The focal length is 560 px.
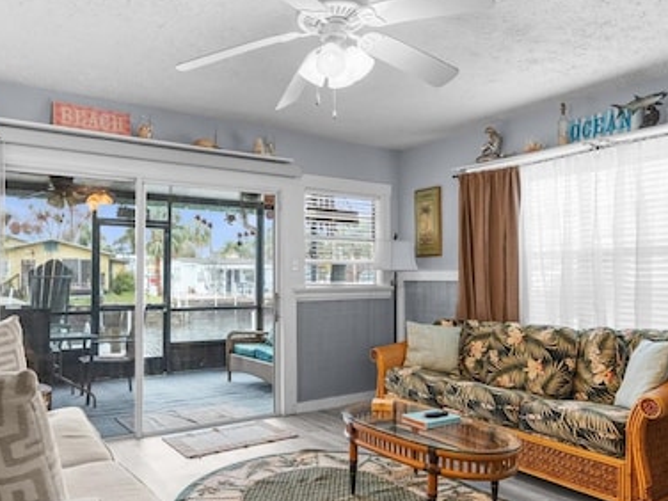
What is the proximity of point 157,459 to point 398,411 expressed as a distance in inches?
65.5

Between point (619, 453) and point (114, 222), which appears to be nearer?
point (619, 453)

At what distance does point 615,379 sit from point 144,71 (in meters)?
3.42

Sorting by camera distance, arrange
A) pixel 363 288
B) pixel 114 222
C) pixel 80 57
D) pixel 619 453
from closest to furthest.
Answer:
pixel 619 453 < pixel 80 57 < pixel 114 222 < pixel 363 288

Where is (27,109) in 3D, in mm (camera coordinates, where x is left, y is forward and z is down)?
(2049, 3796, -933)

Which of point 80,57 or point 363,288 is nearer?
point 80,57

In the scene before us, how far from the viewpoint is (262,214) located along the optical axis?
16.1 feet

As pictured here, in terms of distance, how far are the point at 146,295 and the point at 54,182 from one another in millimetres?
1025

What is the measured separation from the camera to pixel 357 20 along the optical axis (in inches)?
93.2

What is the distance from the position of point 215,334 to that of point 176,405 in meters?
0.70

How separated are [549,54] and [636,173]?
1018 mm

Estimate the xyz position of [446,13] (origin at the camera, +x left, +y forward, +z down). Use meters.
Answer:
(-0.41, 2.15, -0.86)

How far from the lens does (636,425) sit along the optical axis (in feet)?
8.80

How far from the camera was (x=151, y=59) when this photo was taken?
3375 mm

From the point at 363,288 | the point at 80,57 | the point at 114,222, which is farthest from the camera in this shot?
the point at 363,288

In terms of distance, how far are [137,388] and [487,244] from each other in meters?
2.95

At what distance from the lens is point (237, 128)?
15.4ft

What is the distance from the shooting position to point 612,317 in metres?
3.83

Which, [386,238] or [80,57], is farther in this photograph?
[386,238]

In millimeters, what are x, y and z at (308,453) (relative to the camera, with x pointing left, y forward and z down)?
(174, 3642, 1353)

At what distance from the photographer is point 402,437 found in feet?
8.45

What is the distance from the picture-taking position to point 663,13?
2857mm

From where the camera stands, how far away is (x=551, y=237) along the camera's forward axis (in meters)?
4.23
